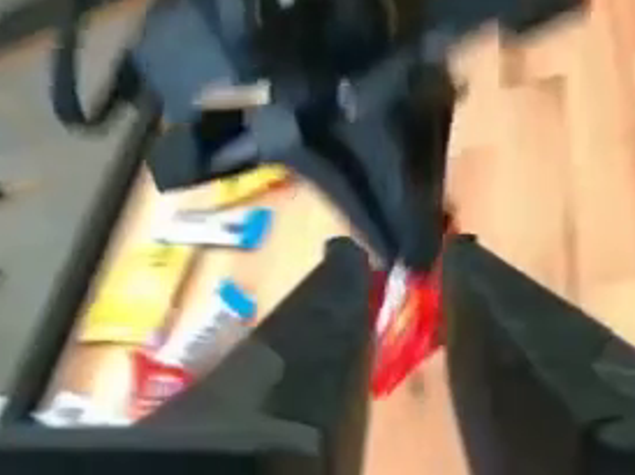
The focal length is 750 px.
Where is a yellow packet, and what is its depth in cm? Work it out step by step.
Position in the image: (128, 316)
Edge pixels: (117, 341), (157, 244)
Size in the image = √((157 - 117)² + (341 - 244)²) = 105 px
Physical size ≈ 7.3 cm
Distance from the camera = focal length · physical size / size in the image = 750 · 7.3 / 105 = 52.1 cm
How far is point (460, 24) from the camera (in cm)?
23.3
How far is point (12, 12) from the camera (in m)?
3.79
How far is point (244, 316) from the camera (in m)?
0.47
